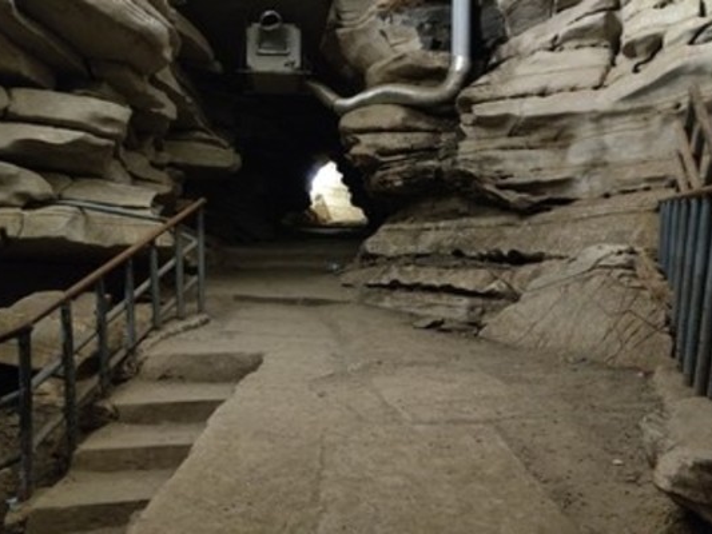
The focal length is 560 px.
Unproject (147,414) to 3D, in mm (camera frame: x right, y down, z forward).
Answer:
(-1382, 980, 3782)

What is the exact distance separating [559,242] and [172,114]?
4.99 metres

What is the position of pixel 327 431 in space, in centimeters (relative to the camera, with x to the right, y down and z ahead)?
(-15, 86, 295)

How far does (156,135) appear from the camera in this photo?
7.67m

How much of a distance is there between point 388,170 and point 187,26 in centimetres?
364

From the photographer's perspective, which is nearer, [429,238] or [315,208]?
[429,238]

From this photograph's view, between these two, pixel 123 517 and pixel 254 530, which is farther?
pixel 123 517

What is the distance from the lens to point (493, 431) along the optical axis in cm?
290

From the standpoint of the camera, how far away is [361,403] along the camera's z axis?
134 inches

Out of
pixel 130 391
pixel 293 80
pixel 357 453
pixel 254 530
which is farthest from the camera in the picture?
pixel 293 80

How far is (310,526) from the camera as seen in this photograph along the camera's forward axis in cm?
208

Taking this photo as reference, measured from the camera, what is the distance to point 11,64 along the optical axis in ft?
16.6

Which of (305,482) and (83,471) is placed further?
(83,471)

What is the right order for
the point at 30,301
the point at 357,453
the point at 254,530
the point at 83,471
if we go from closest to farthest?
1. the point at 254,530
2. the point at 357,453
3. the point at 83,471
4. the point at 30,301

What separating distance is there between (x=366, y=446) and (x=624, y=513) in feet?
3.81

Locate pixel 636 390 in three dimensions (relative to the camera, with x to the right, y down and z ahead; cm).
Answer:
(177, 78, 352)

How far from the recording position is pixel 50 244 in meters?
5.19

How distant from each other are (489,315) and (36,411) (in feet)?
13.4

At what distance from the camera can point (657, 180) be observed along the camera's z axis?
5061 millimetres

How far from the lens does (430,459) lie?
258cm

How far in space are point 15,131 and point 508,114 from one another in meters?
4.94

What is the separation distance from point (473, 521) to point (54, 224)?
14.9ft

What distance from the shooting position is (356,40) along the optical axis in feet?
27.8
